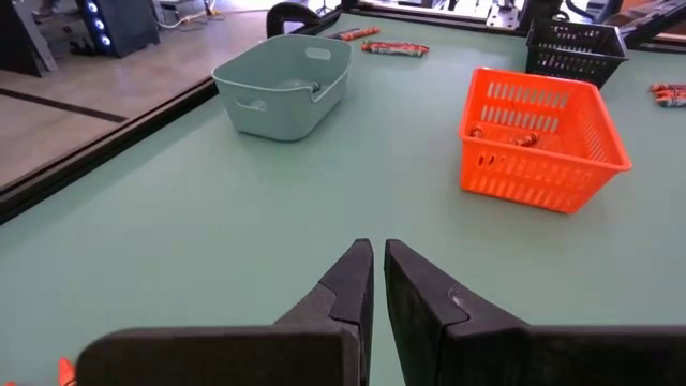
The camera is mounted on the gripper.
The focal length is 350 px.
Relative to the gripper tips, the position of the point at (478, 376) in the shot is lower.
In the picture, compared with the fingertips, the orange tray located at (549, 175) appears higher.
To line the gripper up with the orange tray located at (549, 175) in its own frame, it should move 0.15 m to the right and 0.02 m down.
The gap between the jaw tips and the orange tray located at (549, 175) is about 0.22 m.
